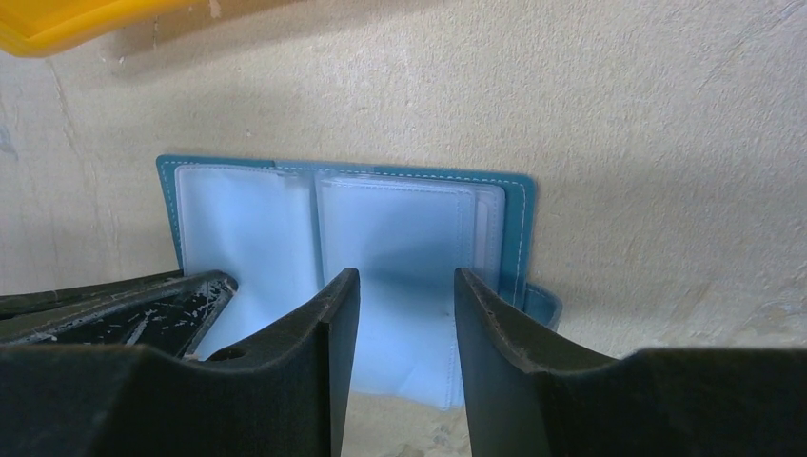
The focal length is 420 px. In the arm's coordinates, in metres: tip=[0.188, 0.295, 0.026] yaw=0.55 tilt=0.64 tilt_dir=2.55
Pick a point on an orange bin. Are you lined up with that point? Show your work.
Orange bin: pixel (46, 26)
Going straight down, the gripper lands at: (417, 264)
Offset right in the picture ≈ -0.118 m
Offset up in the picture ≈ 0.084 m
Picture right, in the arm's axes = (cos(yaw), sin(yaw)) = (cos(0.55), sin(0.55)) = (0.853, 0.523)
Picture up, in the arm's axes = (-sin(yaw), cos(yaw)) = (-0.523, 0.853)
Move = offset right · picture right + offset up · picture up = -0.118 · (0.853, 0.523) + 0.084 · (-0.523, 0.853) = (-0.145, 0.010) m
Goal = tip + move = (0.188, 0.295) + (-0.145, 0.010) = (0.043, 0.305) m
Length of the move = √((-0.145)² + 0.010²) = 0.145 m
Lined up (within 0.02 m)? 0.145 ≥ 0.02, so no
